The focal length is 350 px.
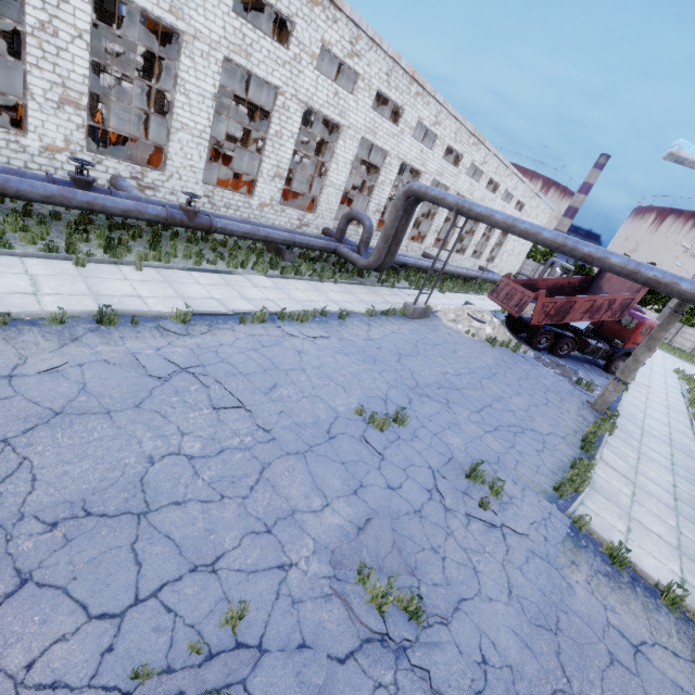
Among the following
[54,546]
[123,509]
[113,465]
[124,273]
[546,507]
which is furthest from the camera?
[124,273]

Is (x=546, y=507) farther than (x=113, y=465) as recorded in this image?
Yes

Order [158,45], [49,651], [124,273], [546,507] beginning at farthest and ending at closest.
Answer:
[158,45] → [124,273] → [546,507] → [49,651]

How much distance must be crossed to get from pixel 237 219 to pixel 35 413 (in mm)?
12061

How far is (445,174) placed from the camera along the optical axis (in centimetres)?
2861

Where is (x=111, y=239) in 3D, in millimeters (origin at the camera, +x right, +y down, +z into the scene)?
(-6999, -3202, 10297)

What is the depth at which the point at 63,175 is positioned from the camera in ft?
43.0

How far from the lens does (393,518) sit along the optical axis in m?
5.60

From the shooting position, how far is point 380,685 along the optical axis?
3.63m

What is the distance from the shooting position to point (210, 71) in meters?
14.4

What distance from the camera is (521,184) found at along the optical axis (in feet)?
127

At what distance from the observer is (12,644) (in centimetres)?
296

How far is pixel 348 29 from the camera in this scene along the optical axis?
17203 mm

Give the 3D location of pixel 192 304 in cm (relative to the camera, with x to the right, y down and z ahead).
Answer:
(-423, -117, 949)

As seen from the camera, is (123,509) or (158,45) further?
(158,45)

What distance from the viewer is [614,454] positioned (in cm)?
1093

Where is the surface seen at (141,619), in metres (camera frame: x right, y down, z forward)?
(-2.02, 2.67, 3.41)

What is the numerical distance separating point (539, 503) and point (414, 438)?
9.46 ft

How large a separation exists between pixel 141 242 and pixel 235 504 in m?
10.9

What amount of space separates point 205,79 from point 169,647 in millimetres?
18376

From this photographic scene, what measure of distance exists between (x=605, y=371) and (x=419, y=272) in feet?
46.8

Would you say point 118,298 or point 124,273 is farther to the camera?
point 124,273

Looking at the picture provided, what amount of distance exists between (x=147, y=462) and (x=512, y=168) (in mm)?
40636
